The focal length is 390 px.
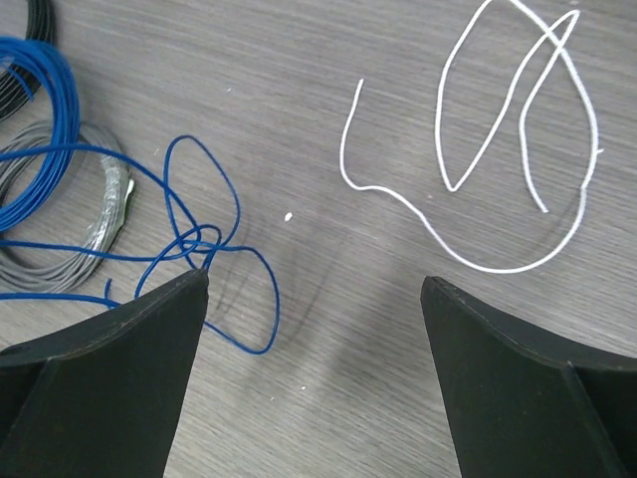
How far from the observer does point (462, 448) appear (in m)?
0.107

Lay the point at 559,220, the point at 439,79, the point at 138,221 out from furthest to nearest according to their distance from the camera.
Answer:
the point at 138,221 → the point at 439,79 → the point at 559,220

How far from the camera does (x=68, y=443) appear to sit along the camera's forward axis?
0.231ft

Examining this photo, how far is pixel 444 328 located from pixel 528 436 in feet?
0.161

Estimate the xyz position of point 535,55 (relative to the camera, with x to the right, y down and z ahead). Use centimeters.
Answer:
(12.3, -10.5, 22.0)

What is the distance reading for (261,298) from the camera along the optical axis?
0.225 meters

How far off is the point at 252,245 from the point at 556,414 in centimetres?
18.7

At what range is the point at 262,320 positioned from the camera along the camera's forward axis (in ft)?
0.732

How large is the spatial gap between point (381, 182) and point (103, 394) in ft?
0.582

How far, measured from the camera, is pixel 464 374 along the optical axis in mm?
106

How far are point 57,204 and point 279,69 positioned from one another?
17.5cm

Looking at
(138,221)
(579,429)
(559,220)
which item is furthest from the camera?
(138,221)

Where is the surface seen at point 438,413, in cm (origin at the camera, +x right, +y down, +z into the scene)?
(6.0, 8.9, 19.8)

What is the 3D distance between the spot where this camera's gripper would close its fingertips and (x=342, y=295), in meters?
0.071

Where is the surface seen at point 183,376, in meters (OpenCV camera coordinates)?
(-0.044, 0.045, 0.126)

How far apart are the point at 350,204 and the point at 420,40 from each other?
110mm

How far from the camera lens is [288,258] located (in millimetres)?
226

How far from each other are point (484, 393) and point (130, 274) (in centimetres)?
21.9

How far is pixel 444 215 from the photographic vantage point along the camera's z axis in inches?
8.44

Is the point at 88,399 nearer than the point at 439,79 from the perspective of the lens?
Yes

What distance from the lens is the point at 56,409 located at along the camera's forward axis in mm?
65

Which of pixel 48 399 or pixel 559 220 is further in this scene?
pixel 559 220

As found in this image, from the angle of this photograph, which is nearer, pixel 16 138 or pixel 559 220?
pixel 559 220

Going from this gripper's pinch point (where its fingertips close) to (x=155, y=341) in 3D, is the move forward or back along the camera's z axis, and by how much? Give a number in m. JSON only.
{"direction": "back", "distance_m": 0.046}

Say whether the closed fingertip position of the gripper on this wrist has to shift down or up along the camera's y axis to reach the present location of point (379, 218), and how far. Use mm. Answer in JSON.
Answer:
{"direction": "up", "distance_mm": 29}

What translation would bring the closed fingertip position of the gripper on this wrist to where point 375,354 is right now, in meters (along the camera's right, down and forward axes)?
(0.033, 0.044, 0.059)

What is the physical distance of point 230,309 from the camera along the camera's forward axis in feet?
0.747
